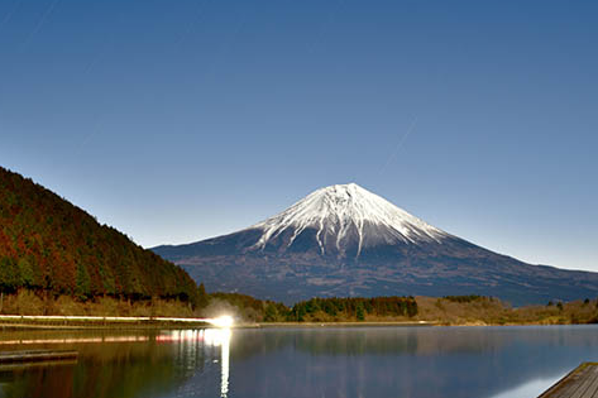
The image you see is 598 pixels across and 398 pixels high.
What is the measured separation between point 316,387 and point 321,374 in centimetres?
490

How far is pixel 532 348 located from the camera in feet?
170

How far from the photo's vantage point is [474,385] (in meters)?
25.2

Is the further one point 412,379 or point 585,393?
point 412,379

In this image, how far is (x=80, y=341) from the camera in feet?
174

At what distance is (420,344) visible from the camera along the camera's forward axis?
5902cm

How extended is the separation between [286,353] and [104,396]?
994 inches

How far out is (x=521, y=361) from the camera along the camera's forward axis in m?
37.3

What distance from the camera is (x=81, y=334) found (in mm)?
66999

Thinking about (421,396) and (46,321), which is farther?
(46,321)

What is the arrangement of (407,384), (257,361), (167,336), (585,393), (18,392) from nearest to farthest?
(585,393)
(18,392)
(407,384)
(257,361)
(167,336)

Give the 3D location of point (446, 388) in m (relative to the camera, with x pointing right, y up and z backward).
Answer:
(5.75, -7.38, -24.31)

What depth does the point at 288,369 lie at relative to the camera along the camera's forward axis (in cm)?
3239

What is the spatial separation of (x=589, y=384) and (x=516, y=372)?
12291mm

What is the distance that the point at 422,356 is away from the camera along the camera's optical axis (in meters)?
41.6

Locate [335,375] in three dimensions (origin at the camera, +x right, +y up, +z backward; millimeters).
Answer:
(1699, -8161, -29169)

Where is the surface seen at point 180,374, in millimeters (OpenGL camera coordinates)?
(-5321, -7938, -29033)

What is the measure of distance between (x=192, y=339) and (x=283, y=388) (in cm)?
4316

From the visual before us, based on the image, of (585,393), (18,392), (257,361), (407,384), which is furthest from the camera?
(257,361)

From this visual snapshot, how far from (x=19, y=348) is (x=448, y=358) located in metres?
26.7

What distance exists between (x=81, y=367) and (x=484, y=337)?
57.1 metres

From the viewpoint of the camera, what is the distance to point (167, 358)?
38452mm

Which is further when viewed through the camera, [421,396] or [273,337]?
[273,337]
